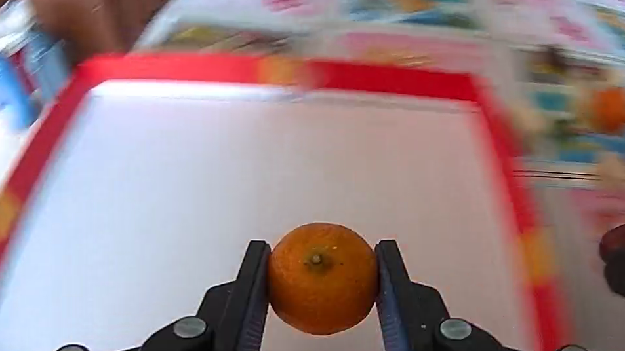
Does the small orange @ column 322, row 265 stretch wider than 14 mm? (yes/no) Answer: Yes.
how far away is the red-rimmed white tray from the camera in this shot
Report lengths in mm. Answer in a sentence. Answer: Its depth is about 197 mm.
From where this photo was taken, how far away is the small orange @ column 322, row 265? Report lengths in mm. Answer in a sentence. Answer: I'd say 104 mm.
